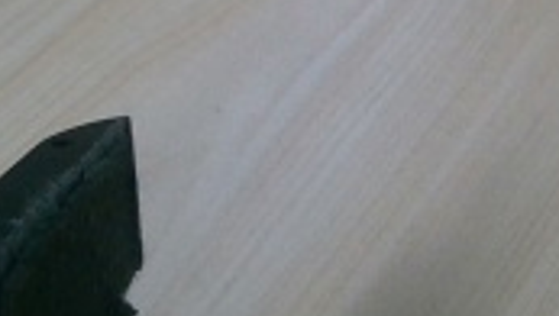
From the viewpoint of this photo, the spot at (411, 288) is 15.9 cm away.
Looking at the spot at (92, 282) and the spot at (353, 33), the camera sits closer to the spot at (92, 282).
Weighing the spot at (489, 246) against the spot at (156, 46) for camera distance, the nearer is the spot at (489, 246).
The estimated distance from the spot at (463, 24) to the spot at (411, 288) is 7.6 cm.
